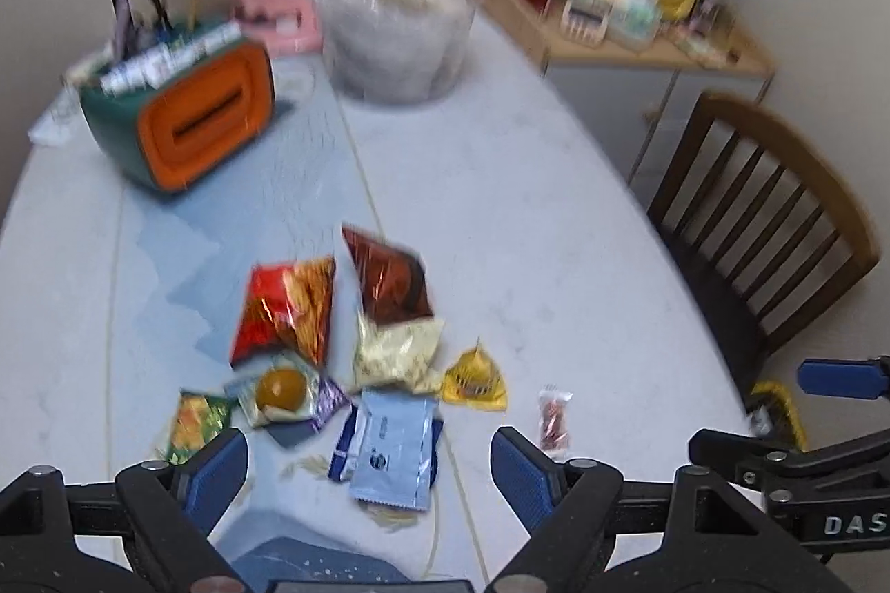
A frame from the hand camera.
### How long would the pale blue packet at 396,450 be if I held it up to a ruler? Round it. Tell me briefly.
Around 9 cm long.

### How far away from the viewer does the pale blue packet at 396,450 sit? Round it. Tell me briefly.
About 38 cm.

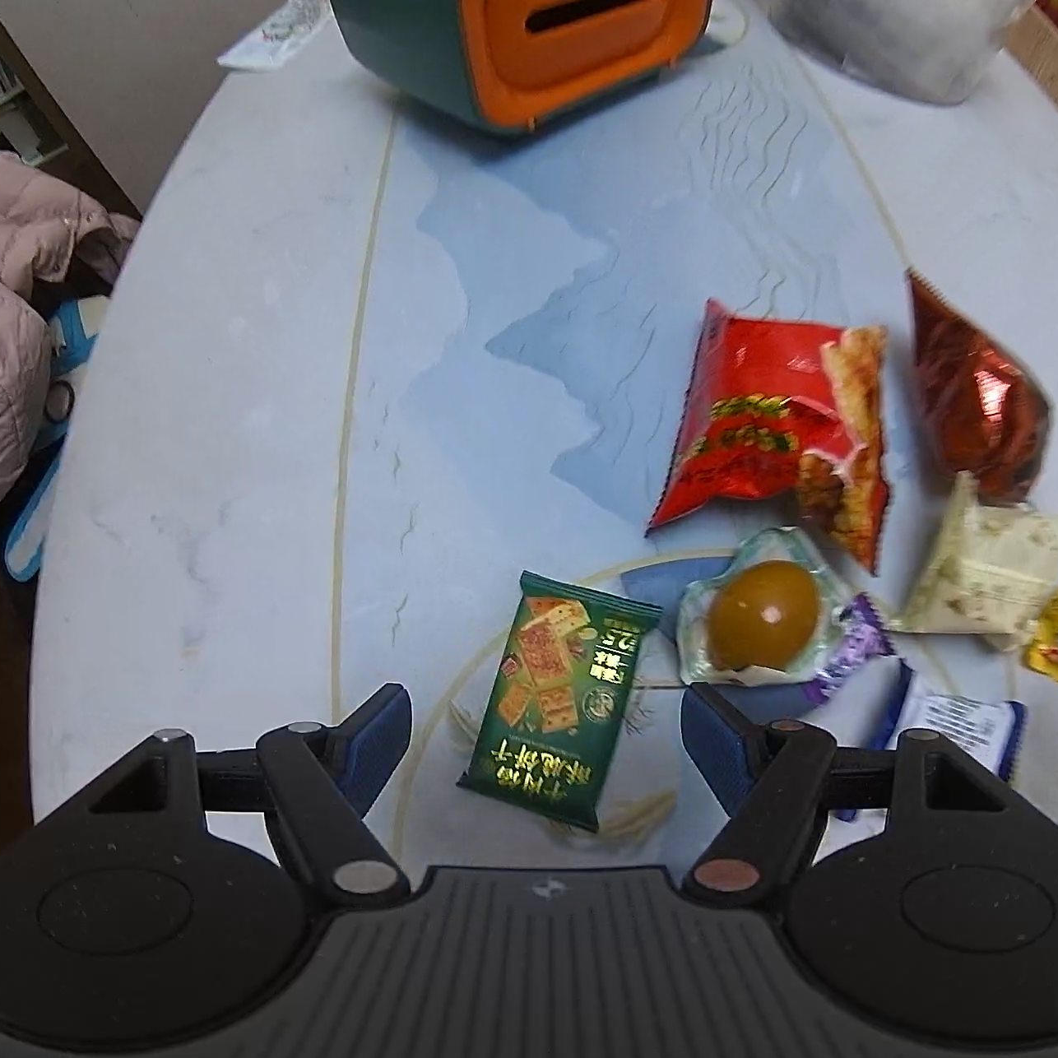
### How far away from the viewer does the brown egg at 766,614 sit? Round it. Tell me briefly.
About 20 cm.

